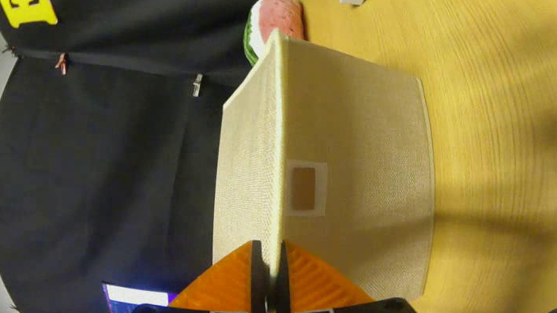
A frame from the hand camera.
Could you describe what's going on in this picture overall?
A gripper with orange, ribbed fingers is right up against a beige, fabric-looking object that has a small framed label on one side. Dark cloth with a couple of small clips on it hangs on the left, and something that looks like a watermelon is near the top. Part of a lit screen shows at the lower left.
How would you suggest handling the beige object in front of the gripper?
Grip it gently by its edge so that the sides don't get crushed.
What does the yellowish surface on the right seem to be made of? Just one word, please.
Wood
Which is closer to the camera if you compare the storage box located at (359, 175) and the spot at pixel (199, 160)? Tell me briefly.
The storage box located at (359, 175), I think.
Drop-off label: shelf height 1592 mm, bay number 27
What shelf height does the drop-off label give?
1592 mm
